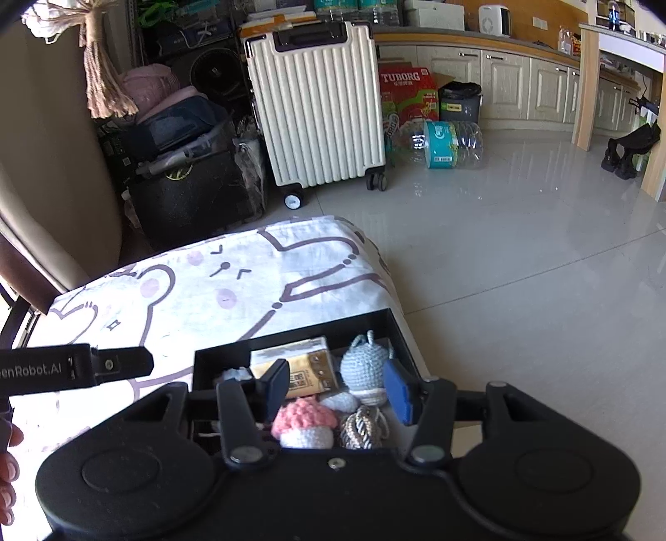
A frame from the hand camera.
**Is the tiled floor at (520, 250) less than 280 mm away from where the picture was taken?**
no

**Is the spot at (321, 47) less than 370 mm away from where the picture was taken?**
no

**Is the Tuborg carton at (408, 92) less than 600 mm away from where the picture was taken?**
no

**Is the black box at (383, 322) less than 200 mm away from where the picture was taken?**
no

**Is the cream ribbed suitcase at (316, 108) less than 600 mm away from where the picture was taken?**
no

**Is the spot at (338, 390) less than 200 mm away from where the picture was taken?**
no

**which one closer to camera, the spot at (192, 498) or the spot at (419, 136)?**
spot at (192, 498)

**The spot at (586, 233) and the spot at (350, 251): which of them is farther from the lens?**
spot at (586, 233)

